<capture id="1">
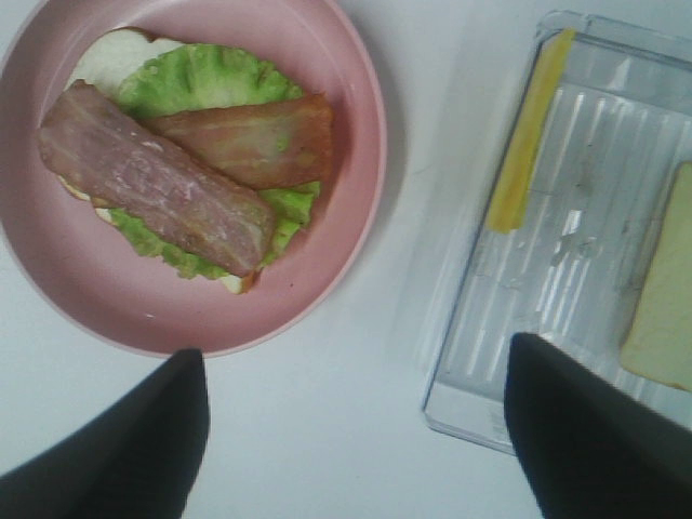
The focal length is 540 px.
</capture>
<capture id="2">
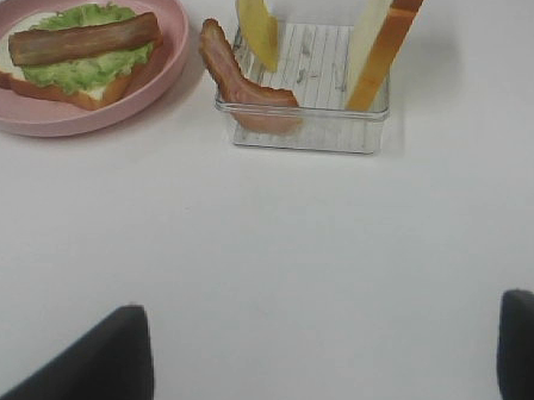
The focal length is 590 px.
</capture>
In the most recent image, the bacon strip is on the left.
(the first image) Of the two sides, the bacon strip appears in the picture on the left.
